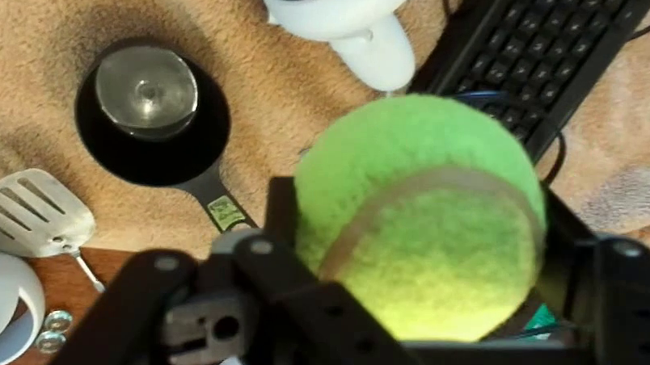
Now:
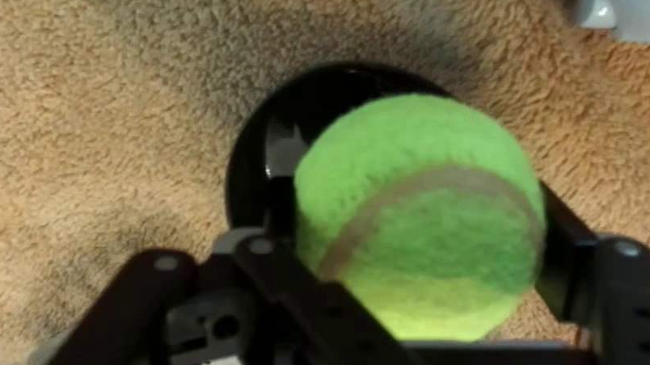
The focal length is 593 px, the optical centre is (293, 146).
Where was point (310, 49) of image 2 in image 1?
[119, 28]
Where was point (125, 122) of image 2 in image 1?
[3, 69]
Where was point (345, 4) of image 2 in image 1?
[139, 4]
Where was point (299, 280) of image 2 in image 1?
on the gripper
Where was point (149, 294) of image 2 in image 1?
on the gripper
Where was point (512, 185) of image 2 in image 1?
moved
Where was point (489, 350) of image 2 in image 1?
on the gripper
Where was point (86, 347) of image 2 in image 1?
on the gripper
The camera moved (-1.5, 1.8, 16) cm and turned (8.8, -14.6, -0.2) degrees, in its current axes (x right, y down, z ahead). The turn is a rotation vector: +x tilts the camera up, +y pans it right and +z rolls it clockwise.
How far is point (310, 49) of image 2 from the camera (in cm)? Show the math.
Match in image 1: (119, 28)
Lens distortion: small
Without the rotation = (119, 28) rotated by (-8.8, 14.6, 0.2) degrees = (277, 124)
Shift in y = 124 - 49 = 75 px
Pixels from centre = 124 - 146 = -22 px
Depth = (focal length · move down - pixels from centre · move ahead) / shift = (593 · 1.8 - (-22) · 16) / 75 = (1067.4 - (-352)) / 75 = 1419.4 / 75 = 18.9 cm
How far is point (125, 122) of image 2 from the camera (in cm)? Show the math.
Match in image 1: (3, 69)
Lens distortion: small
Without the rotation = (3, 69) rotated by (-8.8, 14.6, 0.2) degrees = (175, 163)
Shift in x = 175 - 125 = 50 px
Pixels from centre = 175 - 293 = -118 px
Depth = (focal length · move right - pixels from centre · move ahead) / shift = (593 · (-1.5) - (-118) · 16) / 50 = (-889.5 - (-1888)) / 50 = 998.5 / 50 = 20.0 cm
